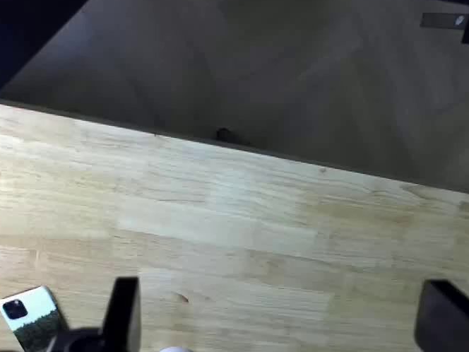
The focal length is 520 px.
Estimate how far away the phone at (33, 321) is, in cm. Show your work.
True size ≈ 7.5 cm
Endpoints: (14, 333), (57, 308)
Size in pixels = √((57 - 14)² + (333 - 308)²) = 50 px
Depth = focal length × true size / size in pixels = 520 × 7.5 / 50 = 78.0 cm
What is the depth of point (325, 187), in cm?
71.2
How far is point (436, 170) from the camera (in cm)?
151.3
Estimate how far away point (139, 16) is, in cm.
127.3
